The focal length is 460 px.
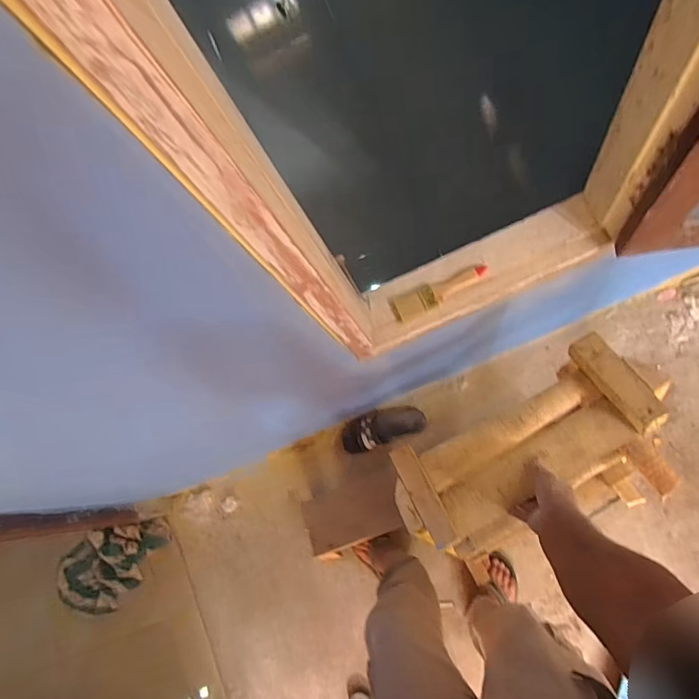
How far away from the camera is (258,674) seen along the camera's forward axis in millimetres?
1229

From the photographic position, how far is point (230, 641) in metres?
1.274

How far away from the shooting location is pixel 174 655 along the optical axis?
1.275 m

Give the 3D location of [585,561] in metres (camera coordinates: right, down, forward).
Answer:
(0.252, 0.225, 0.444)

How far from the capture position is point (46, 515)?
1034 mm

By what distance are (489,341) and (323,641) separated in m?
0.964

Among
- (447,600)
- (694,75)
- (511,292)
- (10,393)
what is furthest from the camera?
(447,600)

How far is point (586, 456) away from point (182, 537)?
46.45 inches

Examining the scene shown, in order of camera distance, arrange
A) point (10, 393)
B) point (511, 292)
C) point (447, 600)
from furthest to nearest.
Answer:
1. point (447, 600)
2. point (10, 393)
3. point (511, 292)

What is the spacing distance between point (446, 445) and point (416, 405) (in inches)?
22.37

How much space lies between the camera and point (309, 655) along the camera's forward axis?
1.224 m

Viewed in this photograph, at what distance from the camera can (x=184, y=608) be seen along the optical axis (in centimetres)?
130.8

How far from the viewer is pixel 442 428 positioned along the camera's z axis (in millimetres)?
1356

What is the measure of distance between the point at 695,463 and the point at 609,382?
0.695 meters

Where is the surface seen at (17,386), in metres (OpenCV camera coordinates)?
(-0.648, 0.086, 0.970)

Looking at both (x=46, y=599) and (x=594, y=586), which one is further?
(x=46, y=599)

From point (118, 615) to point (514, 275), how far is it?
143.5 centimetres

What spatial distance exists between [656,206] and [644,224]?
39mm

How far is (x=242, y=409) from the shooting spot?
1139 mm

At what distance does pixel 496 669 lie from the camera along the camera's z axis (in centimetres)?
66.4

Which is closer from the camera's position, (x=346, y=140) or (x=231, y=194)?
(x=231, y=194)

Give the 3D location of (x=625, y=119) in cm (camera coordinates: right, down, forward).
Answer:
(37.6, -30.1, 66.1)

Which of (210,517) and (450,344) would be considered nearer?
(450,344)
